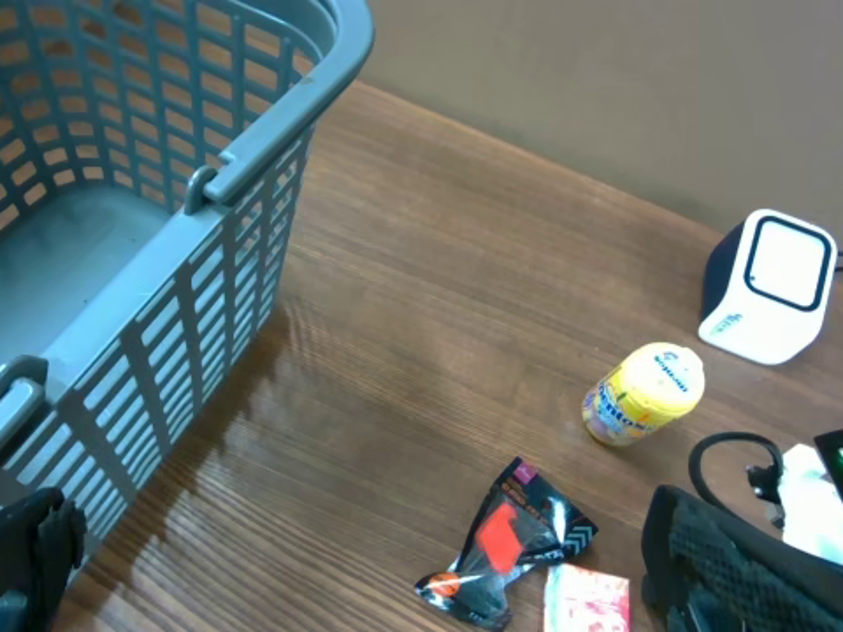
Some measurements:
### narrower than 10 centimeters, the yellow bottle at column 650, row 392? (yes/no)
yes

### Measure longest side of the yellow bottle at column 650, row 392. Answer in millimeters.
roughly 105 millimeters

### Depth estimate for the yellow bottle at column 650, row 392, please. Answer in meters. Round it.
roughly 0.42 meters

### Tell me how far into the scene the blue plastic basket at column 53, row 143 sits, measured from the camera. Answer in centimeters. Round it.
roughly 48 centimeters

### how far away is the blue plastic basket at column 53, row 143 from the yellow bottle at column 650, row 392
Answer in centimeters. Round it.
roughly 52 centimeters

